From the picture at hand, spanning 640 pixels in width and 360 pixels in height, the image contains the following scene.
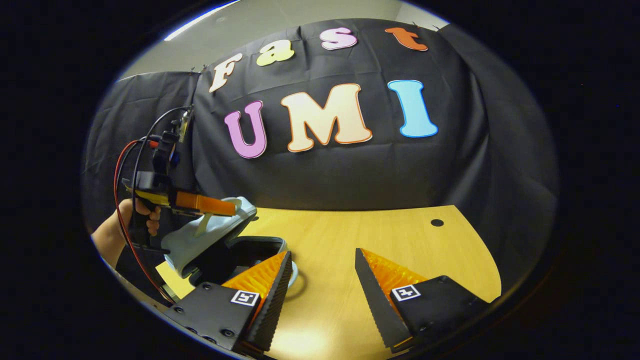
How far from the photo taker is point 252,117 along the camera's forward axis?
27.75 inches

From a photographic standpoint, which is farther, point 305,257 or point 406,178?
point 406,178

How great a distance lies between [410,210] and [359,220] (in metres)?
0.265

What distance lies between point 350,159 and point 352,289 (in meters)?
0.572

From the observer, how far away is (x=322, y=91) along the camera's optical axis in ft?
2.072

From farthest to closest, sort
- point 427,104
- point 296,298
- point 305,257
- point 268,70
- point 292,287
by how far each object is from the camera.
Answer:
point 268,70 > point 427,104 > point 305,257 > point 292,287 > point 296,298

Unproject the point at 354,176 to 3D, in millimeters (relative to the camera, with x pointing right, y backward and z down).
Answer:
(158, -713, -39)

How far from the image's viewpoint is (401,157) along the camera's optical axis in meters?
0.639

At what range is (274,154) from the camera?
759 mm

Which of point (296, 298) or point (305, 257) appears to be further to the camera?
point (305, 257)

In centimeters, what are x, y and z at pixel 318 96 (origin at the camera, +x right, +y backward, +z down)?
(-0.5, -64.1, -46.0)

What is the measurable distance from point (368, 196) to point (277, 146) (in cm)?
51.2

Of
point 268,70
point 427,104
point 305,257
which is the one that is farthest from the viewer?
point 268,70

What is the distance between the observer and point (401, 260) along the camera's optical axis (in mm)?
393

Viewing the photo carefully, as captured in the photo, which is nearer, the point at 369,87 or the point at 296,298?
the point at 296,298

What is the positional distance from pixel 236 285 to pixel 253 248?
1.527 feet

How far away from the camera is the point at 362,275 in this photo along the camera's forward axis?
114 millimetres

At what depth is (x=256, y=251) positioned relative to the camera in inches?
18.74

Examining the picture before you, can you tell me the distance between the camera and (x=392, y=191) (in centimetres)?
69.1

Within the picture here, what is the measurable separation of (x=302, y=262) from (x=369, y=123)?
666mm

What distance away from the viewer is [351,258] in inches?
17.51

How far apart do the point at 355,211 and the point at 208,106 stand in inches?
46.01

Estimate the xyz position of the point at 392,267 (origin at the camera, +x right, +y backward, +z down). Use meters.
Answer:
(0.058, -0.100, 0.075)
